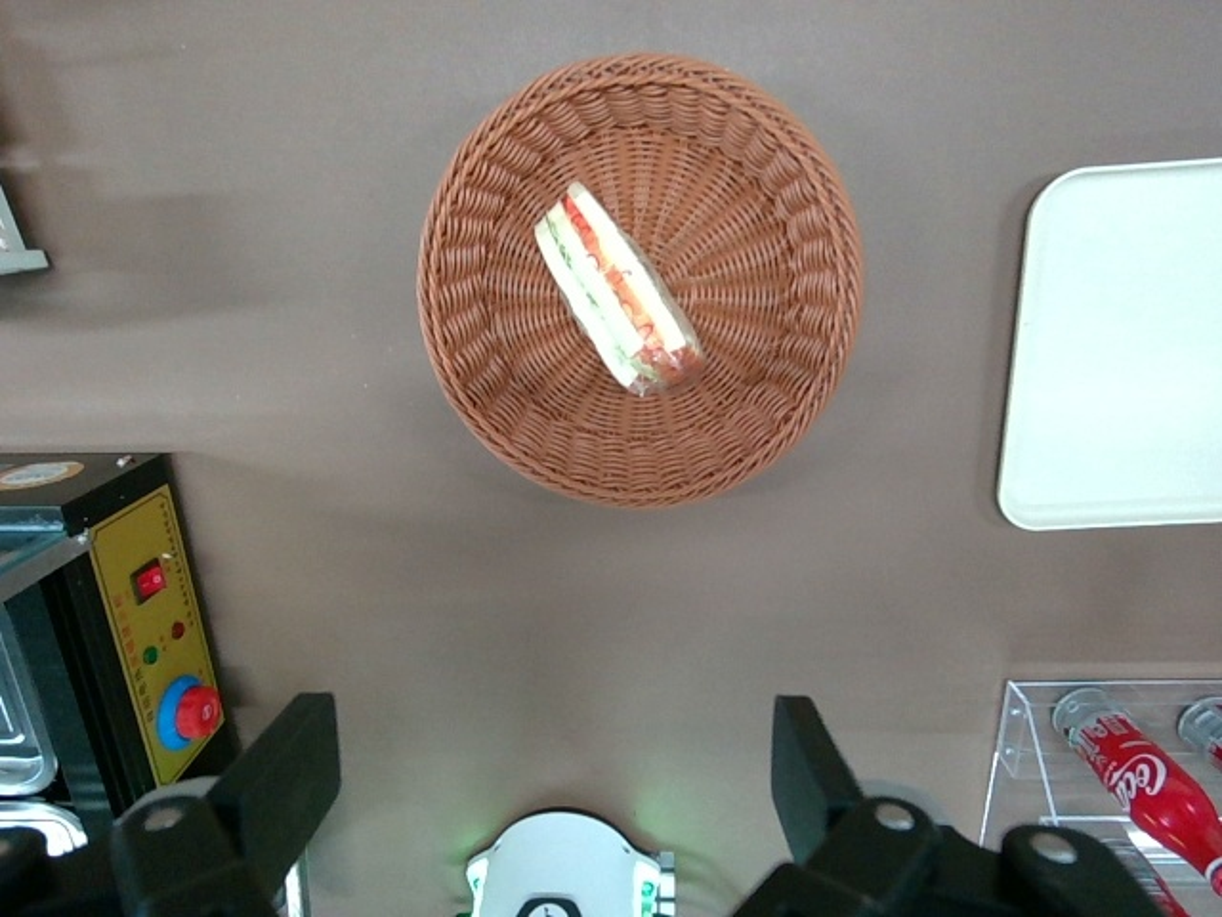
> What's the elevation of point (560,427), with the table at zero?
16 millimeters
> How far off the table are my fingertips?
419 millimeters
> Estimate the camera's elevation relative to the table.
555 millimeters
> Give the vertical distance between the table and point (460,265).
33 millimeters
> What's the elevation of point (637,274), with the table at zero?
95 millimeters
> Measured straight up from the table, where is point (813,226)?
40 millimeters
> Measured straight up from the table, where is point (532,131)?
43 millimeters
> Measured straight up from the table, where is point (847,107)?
0 millimeters
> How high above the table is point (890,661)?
0 millimeters
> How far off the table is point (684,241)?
18 millimeters
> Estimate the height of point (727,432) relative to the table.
26 millimeters
